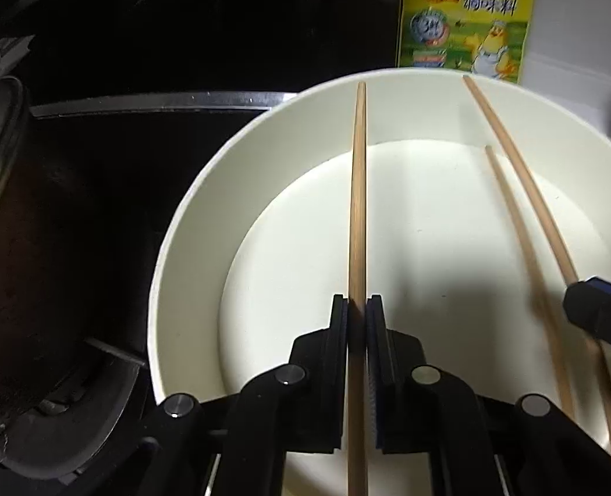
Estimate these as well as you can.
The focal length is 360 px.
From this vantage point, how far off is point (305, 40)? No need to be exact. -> 0.25 m
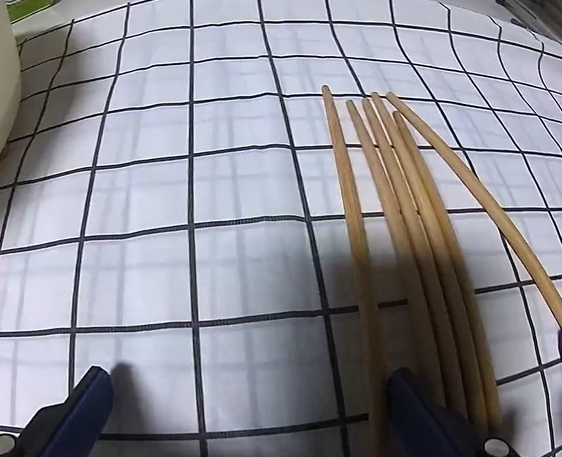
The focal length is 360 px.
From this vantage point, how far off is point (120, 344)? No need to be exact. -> 0.11 m
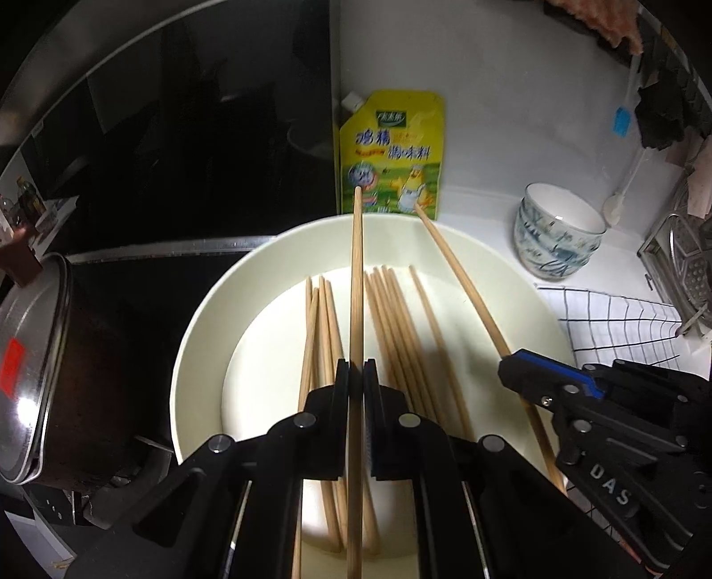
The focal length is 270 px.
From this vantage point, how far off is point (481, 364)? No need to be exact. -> 0.21 m
